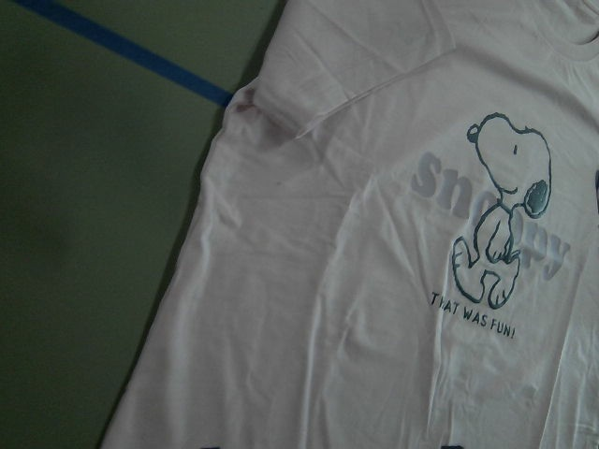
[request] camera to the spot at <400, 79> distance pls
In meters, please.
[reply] That's 0.324 meters.
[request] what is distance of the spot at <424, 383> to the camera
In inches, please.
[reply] Estimated at 13.4 inches.
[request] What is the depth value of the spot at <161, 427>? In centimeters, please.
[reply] Around 24.8 centimeters.
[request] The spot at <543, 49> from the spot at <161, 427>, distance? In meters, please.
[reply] Estimated: 0.443 meters.
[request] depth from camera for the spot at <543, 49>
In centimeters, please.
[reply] The camera is 40.4 centimeters from the spot at <543, 49>.
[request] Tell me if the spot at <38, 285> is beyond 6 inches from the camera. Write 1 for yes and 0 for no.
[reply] 1
